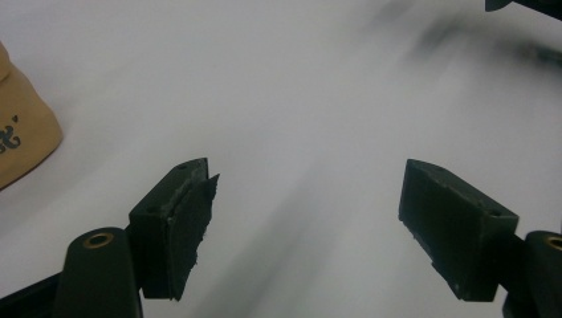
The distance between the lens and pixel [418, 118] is 10 inches.
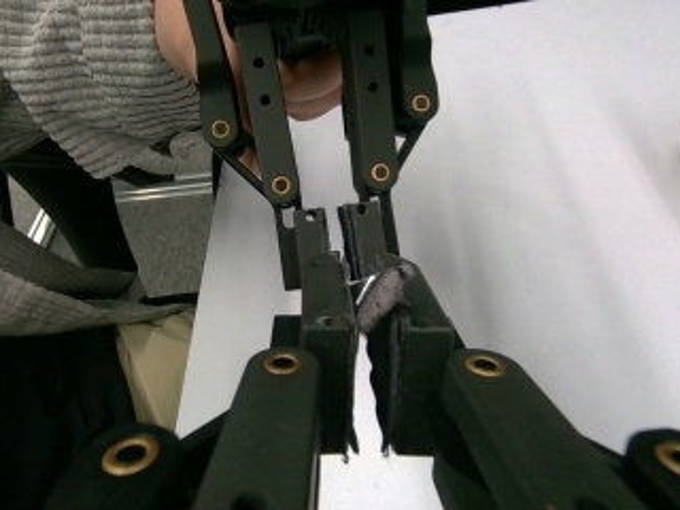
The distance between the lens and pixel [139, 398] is 14 inches.
